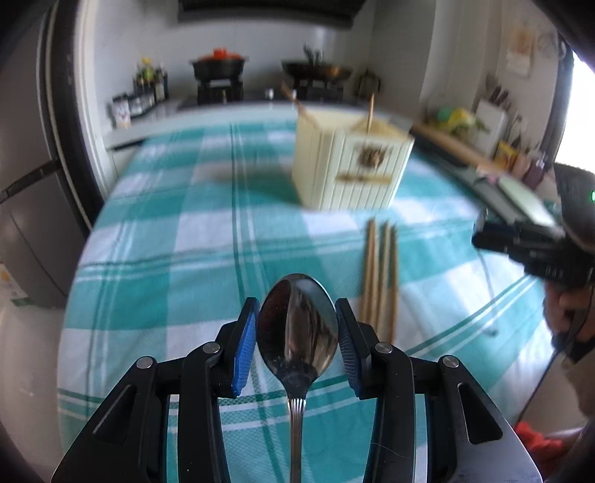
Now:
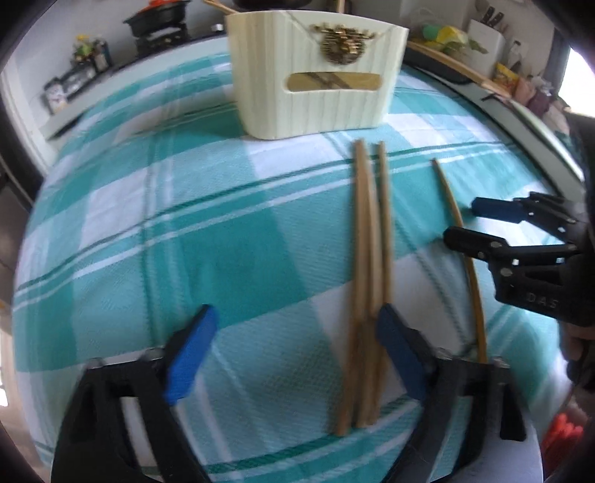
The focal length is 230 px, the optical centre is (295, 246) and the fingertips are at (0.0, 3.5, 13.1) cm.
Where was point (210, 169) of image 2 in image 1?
[279, 223]
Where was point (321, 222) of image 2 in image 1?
[347, 265]
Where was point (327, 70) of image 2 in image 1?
[359, 173]
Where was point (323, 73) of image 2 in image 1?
[357, 174]
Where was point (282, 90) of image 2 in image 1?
[331, 182]
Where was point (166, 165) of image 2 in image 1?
[247, 214]
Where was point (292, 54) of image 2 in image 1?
[340, 162]
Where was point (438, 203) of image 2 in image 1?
[420, 261]
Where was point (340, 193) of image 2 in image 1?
[358, 250]
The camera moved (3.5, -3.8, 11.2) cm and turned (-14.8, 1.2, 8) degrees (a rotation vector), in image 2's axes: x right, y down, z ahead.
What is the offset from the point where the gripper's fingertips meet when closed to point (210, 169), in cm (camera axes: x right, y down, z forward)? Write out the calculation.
Same point in image 1: (279, 223)
Lens distortion: too large to triangulate
Estimated depth ≈ 17.9 cm
Right of the camera ≈ -7.2 cm
Down from the camera ≈ -6.5 cm
From the fingertips = (right, down, depth) - fingertips = (-7.2, -6.5, 17.9) - (0.0, 3.5, 13.1) = (-7.2, -10.0, 4.8) cm
Between the fingers? no
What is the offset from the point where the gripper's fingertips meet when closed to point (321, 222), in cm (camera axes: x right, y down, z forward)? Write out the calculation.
Same point in image 1: (347, 265)
Lens distortion: too large to triangulate
Estimated depth ≈ 15.3 cm
Right of the camera = (x - centre x) * depth / focal length = (321 - 295) * 15.3 / 230 = 1.7 cm
Down from the camera = (y - centre y) * depth / focal length = (222 - 246) * 15.3 / 230 = -1.6 cm
From the fingertips = (right, down, depth) - fingertips = (1.7, -1.6, 15.3) - (0.0, 3.5, 13.1) = (1.7, -5.1, 2.2) cm
Between the fingers? no
